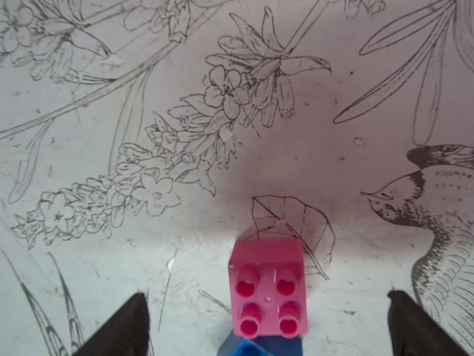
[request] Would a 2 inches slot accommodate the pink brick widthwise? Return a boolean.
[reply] True
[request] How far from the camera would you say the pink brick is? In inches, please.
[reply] 4.8
